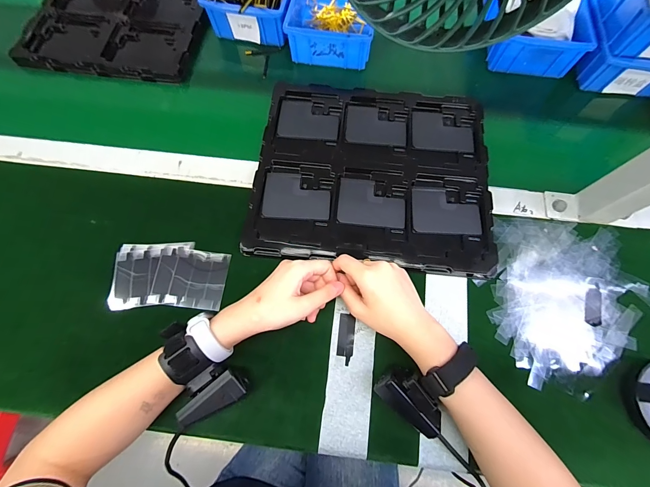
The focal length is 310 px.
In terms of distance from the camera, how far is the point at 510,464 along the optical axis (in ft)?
0.921

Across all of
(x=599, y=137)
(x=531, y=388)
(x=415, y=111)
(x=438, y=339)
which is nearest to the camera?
(x=438, y=339)

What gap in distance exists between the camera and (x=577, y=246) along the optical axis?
40.3 centimetres

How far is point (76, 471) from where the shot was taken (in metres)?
0.285

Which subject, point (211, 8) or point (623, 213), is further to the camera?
point (211, 8)

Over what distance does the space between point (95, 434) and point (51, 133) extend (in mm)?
688

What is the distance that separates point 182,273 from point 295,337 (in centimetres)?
16.2

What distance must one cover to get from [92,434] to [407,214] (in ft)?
1.338

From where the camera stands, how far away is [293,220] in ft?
1.332

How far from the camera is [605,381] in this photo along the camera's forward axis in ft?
1.171

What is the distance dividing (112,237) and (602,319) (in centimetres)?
63.7

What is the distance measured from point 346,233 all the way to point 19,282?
0.424m

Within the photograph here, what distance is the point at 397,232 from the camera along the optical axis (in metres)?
0.403

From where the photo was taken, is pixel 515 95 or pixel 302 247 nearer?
pixel 302 247

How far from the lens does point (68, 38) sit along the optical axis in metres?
0.537

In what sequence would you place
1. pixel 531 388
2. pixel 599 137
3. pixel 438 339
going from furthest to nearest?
1. pixel 599 137
2. pixel 531 388
3. pixel 438 339

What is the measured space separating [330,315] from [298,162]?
0.217 metres

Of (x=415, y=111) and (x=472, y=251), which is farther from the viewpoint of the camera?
(x=415, y=111)

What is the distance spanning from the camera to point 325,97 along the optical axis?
475 millimetres

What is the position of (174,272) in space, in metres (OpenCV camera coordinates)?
(-0.187, 0.036, 0.385)

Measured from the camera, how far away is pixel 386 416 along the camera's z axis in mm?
340

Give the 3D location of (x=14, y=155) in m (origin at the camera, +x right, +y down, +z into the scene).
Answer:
(-0.450, -0.128, 0.448)

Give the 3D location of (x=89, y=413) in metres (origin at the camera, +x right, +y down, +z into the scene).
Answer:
(-0.224, 0.162, 0.298)
